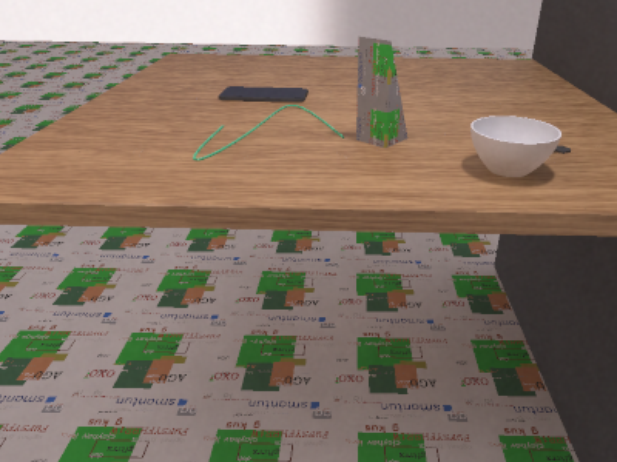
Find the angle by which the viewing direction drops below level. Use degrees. 30
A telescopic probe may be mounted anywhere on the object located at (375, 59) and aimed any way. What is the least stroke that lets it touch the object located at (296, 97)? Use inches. 7.8
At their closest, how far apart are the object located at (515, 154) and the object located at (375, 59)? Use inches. 4.3
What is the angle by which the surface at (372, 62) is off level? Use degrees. 90
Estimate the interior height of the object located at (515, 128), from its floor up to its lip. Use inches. 2.0
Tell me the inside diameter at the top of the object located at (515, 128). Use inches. 4.0
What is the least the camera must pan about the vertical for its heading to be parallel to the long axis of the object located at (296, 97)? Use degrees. 83
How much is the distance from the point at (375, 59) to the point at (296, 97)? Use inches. 10.7
